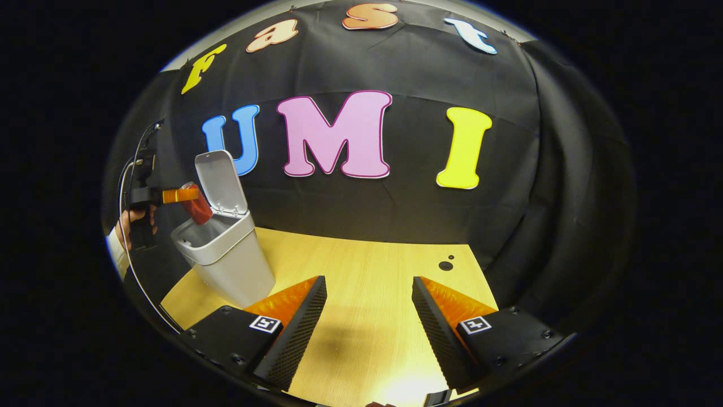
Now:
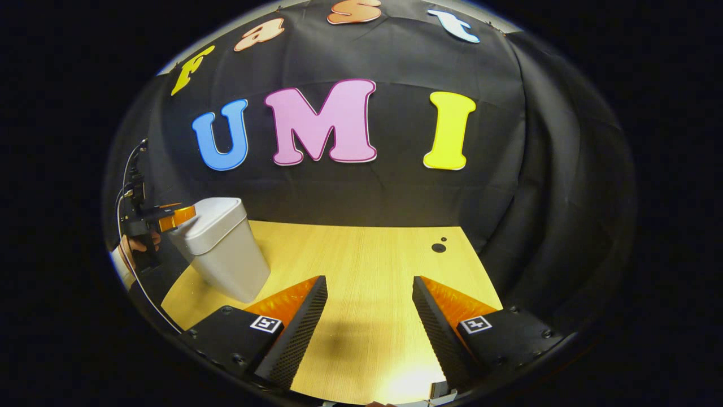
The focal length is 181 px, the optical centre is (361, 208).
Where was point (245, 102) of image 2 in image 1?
[257, 107]
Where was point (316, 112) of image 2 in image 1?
[330, 123]
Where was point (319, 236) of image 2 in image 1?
[326, 248]
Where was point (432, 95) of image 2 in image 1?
[449, 110]
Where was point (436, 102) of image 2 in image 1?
[452, 118]
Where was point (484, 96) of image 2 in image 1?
[501, 112]
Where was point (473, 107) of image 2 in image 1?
[489, 124]
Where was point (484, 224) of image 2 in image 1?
[492, 242]
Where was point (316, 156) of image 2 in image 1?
[328, 169]
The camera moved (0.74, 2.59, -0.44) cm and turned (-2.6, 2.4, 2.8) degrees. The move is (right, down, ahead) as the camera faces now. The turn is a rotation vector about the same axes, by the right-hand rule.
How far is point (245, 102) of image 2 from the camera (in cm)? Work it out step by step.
Match in image 1: (257, 107)
Lens distortion: too large to triangulate
Depth ~ 37.7 cm
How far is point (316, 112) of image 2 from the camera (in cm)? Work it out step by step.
Match in image 1: (330, 123)
Lens distortion: too large to triangulate
Depth ~ 39.9 cm
